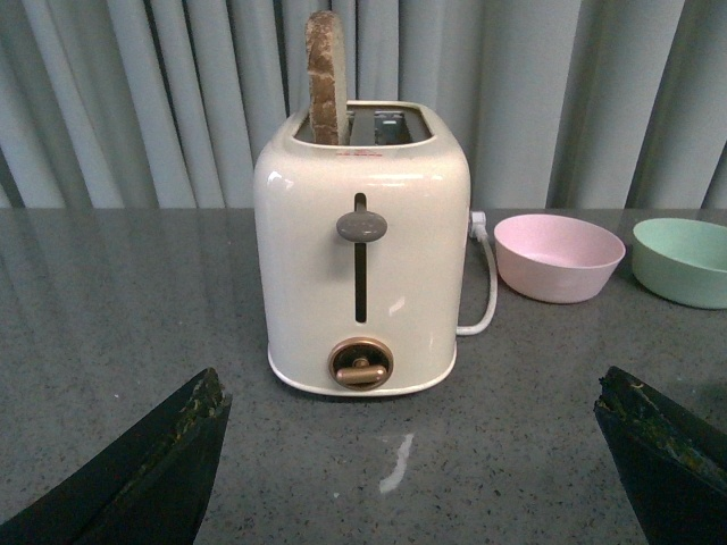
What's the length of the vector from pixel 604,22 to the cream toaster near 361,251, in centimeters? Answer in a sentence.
The distance separating pixel 604,22 and the cream toaster near 361,251 is roughly 49.2 cm.

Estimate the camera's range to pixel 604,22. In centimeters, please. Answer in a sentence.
The range from the camera to pixel 604,22 is 52.1 cm.

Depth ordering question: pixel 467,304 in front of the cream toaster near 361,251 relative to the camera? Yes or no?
No.

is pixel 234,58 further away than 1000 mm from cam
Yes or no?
No.

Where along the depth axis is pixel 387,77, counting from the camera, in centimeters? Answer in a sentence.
The range from the camera to pixel 387,77 is 52.6 cm.

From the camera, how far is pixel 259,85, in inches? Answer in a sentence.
Relative to the camera, pixel 259,85 sits at a depth of 20.8 in.

